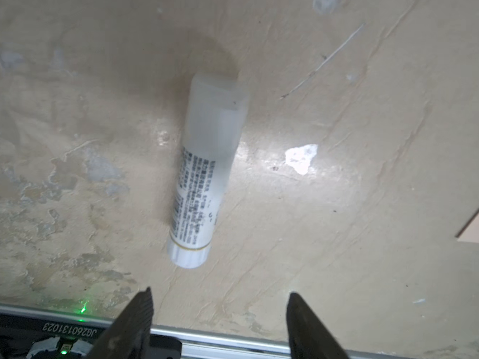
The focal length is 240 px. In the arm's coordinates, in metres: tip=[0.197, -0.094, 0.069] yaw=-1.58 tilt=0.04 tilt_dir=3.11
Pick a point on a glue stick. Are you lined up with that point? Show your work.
Glue stick: at (207, 170)
Where the gripper would land: (215, 234)
Offset right in the picture ~ -0.003 m
Offset up in the picture ~ 0.039 m
Picture right, in the arm's axes = (cos(yaw), sin(yaw)) = (cos(-1.58), sin(-1.58)) = (-0.009, -1.000)
Picture up, in the arm's axes = (-sin(yaw), cos(yaw)) = (1.000, -0.009)
Move = offset right * picture right + offset up * picture up = -0.003 * (-0.009, -1.000) + 0.039 * (1.000, -0.009) = (0.039, 0.003) m
New position = tip + move = (0.197, -0.094) + (0.039, 0.003) = (0.236, -0.091) m
Distance to move = sqrt(0.039**2 + 0.003**2) = 0.039 m
Lined up (within 0.02 m)? 0.039 >= 0.02, so no
